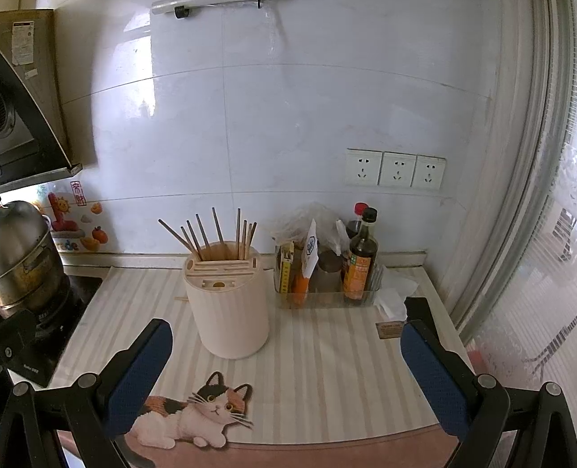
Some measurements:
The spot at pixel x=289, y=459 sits three hundred sixty-one millimetres from the camera.
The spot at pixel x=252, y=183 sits six hundred fifty-seven millimetres from the camera.
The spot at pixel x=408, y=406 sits four hundred thirty-eight millimetres from the camera.
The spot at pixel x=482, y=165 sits five hundred sixty millimetres from the camera.
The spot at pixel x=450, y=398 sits sixty-eight millimetres from the camera.
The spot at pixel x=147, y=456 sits three hundred thirty-three millimetres from the camera.
